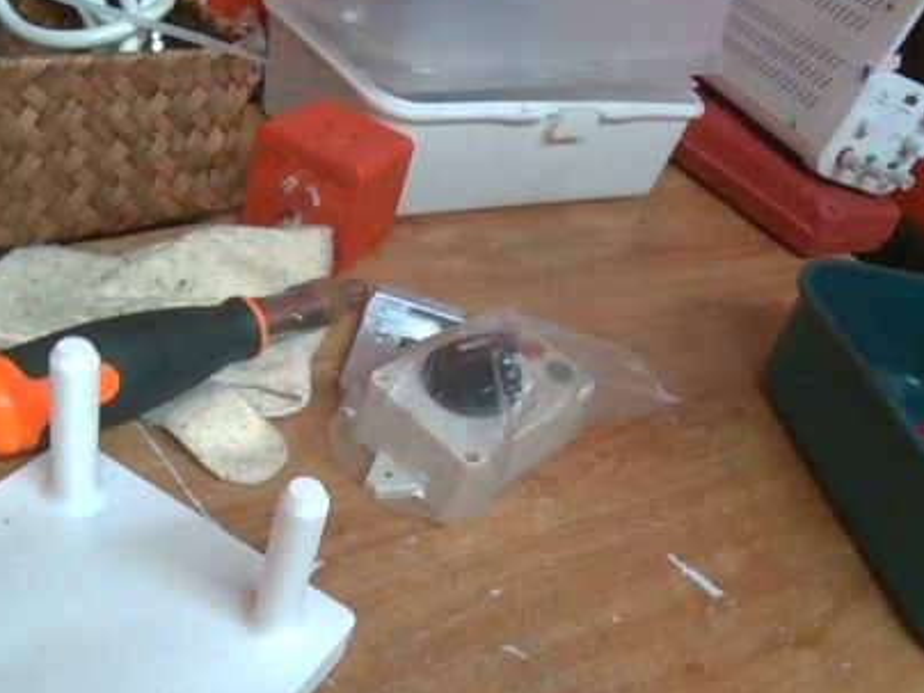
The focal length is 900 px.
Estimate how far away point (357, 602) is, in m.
0.308
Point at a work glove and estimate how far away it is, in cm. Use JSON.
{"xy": [190, 284], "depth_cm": 38.9}
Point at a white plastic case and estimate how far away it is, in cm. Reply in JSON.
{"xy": [499, 10], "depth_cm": 45.6}
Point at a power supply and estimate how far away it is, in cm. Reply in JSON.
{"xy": [865, 21], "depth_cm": 58.9}
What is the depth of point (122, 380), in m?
0.306
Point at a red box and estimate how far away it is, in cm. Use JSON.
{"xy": [321, 174], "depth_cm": 42.1}
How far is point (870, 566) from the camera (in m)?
0.401
